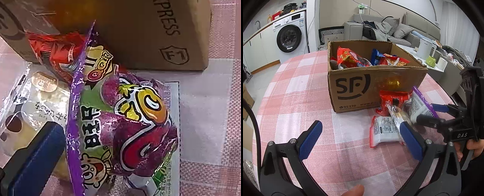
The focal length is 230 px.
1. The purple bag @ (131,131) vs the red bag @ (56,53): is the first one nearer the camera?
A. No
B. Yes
B. Yes
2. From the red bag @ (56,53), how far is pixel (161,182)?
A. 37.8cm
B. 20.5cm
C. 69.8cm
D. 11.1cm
D. 11.1cm
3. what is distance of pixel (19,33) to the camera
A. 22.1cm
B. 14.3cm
A. 22.1cm
